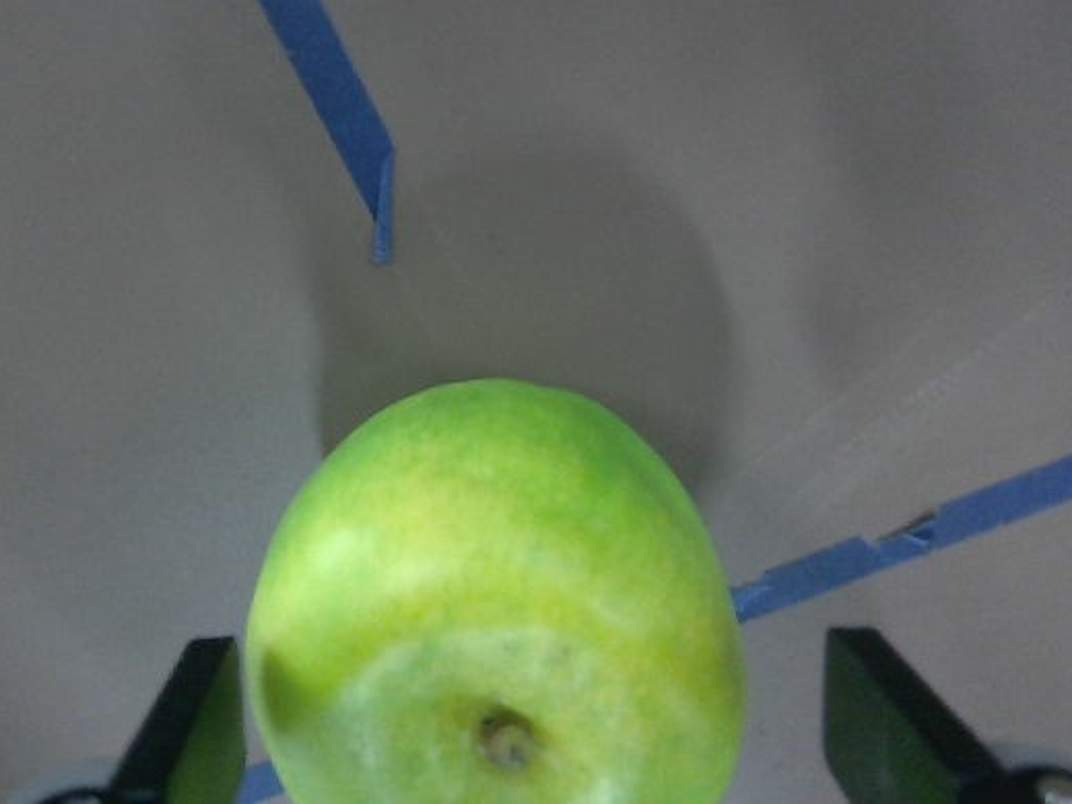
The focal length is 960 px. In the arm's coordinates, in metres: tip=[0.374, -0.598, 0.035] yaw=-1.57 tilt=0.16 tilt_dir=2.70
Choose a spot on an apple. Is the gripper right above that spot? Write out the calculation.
Apple: pixel (495, 619)
Spot straight below the gripper: (526, 654)
Gap right in the image: about -0.004 m
Gap up in the image: about 0.022 m
Image right, in the arm's axes = (cos(yaw), sin(yaw)) = (cos(-1.57), sin(-1.57)) = (0.001, -1.000)
Image up, in the arm's axes = (-sin(yaw), cos(yaw)) = (1.000, 0.001)
Move = gap right * image right + gap up * image up = -0.004 * (0.001, -1.000) + 0.022 * (1.000, 0.001) = (0.022, 0.004) m
Target = tip + move = (0.374, -0.598) + (0.022, 0.004) = (0.396, -0.594) m
Length of the move = sqrt(0.022^2 + 0.004^2) = 0.022 m
Lined up (within 0.02 m)? 0.022 >= 0.02, so no
